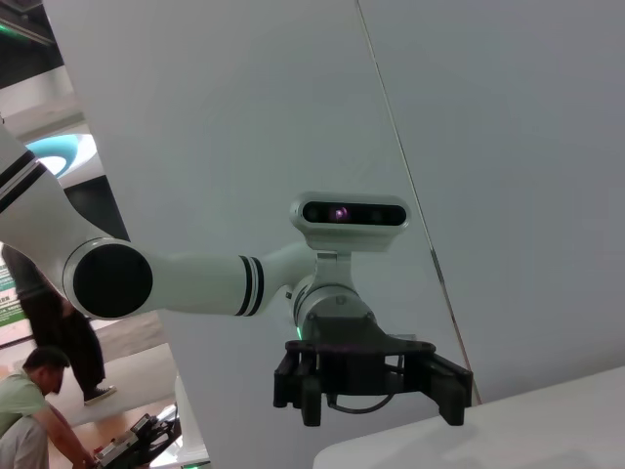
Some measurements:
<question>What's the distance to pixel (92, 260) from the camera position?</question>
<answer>approx. 44.9 cm</answer>
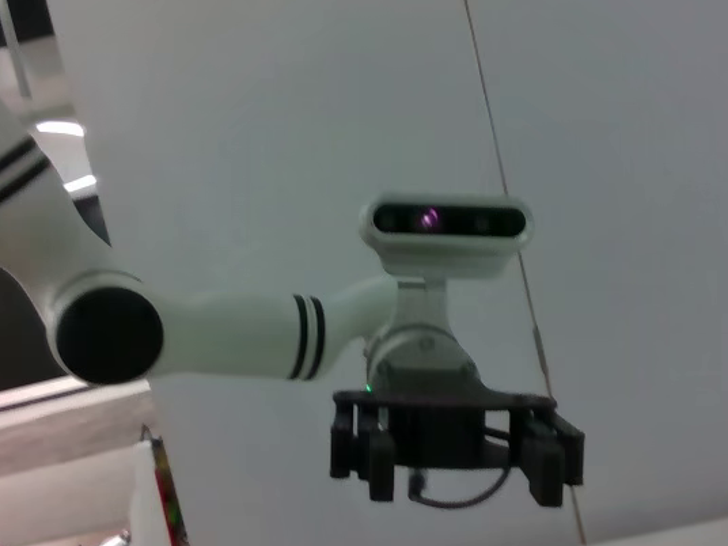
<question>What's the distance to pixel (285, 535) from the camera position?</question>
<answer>approx. 79.4 cm</answer>
